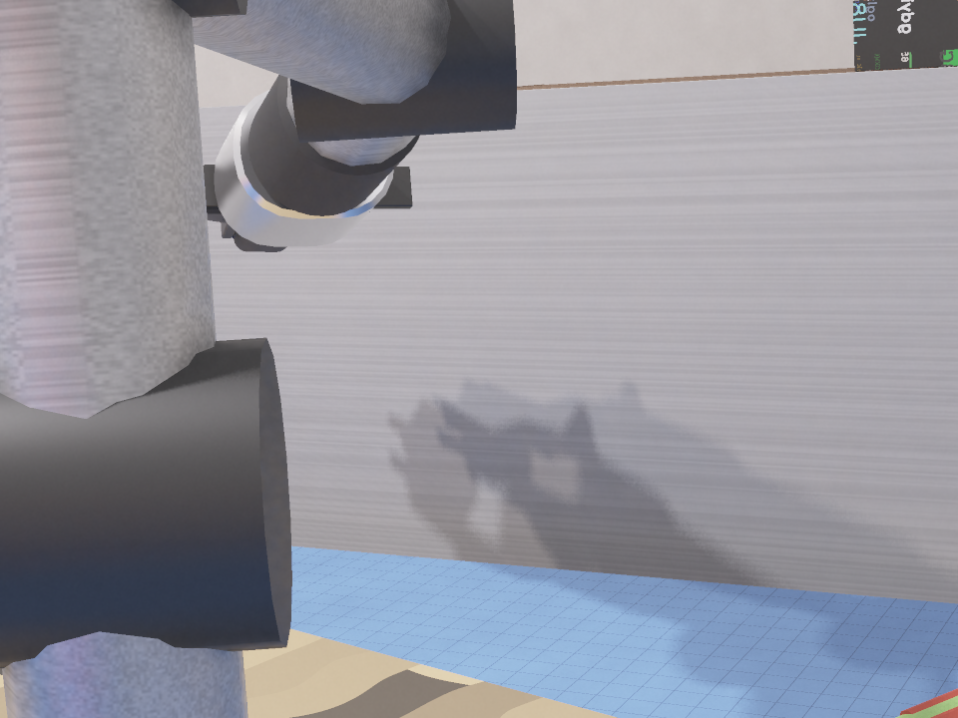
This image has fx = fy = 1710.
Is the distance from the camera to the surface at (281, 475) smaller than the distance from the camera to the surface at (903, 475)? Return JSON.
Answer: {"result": true}
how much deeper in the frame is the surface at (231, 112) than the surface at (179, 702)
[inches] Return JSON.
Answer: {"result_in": 24.0}
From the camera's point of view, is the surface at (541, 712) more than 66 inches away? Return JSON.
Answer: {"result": false}
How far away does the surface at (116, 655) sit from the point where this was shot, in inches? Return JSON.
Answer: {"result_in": 14.3}
